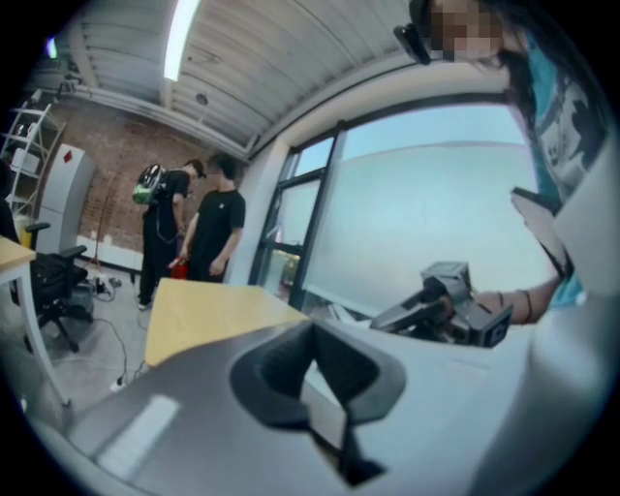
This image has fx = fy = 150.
Question: How much deeper does the spot at pixel (296, 156) sit in the image than the spot at pixel (402, 201)? Answer in a sentence.
Answer: Along the optical axis, the spot at pixel (296, 156) is offset behind the spot at pixel (402, 201) by 3.9 ft.

Question: Is the spot at pixel (355, 136) out past 9 ft from the camera?
Answer: No.

Question: How far does the spot at pixel (404, 223) sit from the spot at pixel (296, 156)? Answer in a sentence.
Answer: The actual distance between the spot at pixel (296, 156) and the spot at pixel (404, 223) is close to 6.4 ft.

Question: Compared with the spot at pixel (260, 192), is the spot at pixel (404, 223) closer to the camera?
Answer: Yes.

Question: Is the spot at pixel (324, 249) or the spot at pixel (361, 305) the nearer one? Answer in a sentence.
Answer: Checking the spot at pixel (324, 249) against the spot at pixel (361, 305), the one with less depth is the spot at pixel (361, 305).

Question: How far is the spot at pixel (260, 192) to the spot at pixel (402, 201)? Answer in a sentence.
Answer: The estimated distance from the spot at pixel (402, 201) to the spot at pixel (260, 192) is 5.6 ft.

